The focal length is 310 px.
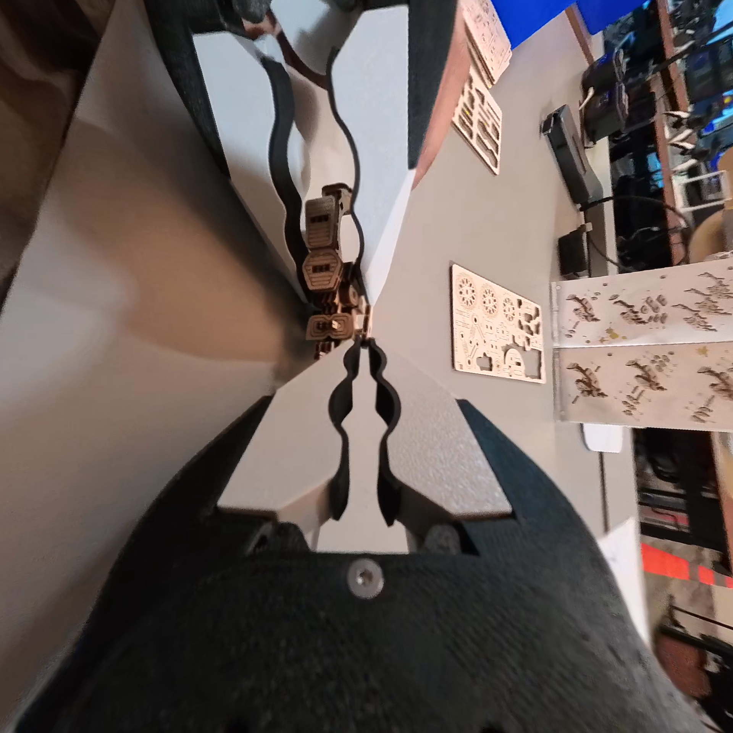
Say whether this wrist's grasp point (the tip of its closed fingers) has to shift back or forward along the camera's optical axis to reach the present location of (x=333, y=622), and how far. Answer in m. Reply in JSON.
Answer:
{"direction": "back", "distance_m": 0.108}

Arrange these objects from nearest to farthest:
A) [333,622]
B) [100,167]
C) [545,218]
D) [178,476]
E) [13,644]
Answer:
1. [333,622]
2. [178,476]
3. [13,644]
4. [100,167]
5. [545,218]

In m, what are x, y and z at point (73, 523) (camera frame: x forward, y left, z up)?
(0.106, 0.101, -0.054)

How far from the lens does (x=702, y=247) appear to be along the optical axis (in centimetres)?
35.1

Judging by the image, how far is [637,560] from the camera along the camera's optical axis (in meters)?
0.491

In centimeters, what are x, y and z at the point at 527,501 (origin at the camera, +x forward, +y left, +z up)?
(6.6, -3.5, -2.9)

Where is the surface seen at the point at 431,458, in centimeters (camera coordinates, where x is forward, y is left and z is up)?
(7.5, -1.6, -2.2)

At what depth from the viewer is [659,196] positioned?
5.265 ft

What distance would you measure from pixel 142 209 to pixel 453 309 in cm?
20.8

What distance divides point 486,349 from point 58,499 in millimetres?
283

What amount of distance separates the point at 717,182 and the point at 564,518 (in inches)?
89.48

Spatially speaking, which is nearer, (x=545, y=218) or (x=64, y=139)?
(x=64, y=139)

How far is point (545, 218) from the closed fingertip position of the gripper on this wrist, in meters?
0.390

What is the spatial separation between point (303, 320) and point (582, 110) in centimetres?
76.0

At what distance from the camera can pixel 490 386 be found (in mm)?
279

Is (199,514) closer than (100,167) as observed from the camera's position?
Yes

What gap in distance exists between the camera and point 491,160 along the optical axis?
325 mm

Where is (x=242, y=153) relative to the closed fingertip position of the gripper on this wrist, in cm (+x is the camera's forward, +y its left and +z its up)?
(-3.5, 4.7, 6.7)

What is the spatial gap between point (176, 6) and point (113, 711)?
16.6 cm

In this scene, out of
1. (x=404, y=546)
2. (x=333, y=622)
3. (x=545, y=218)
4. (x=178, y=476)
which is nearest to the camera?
(x=333, y=622)

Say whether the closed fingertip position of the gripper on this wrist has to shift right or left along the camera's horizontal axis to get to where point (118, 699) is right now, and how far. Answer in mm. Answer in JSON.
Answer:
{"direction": "left", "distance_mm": 31}

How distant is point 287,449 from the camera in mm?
77

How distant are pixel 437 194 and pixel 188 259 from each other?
210 mm

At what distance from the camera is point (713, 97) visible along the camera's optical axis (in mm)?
1948

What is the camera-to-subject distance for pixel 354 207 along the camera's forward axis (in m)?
0.123

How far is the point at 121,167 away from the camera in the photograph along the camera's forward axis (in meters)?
0.125

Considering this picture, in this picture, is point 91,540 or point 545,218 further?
point 545,218
